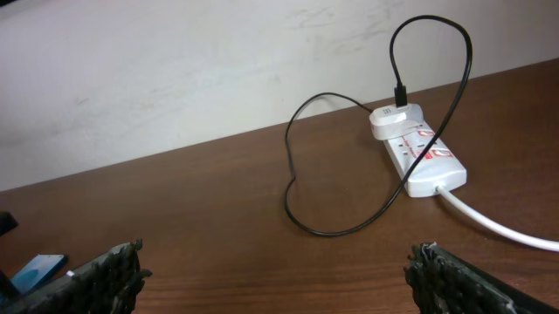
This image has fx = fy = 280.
Operator: Tell me the gap between the fingertips and the plug seen at (395, 120).
Robot: Approximately 34.3 centimetres.
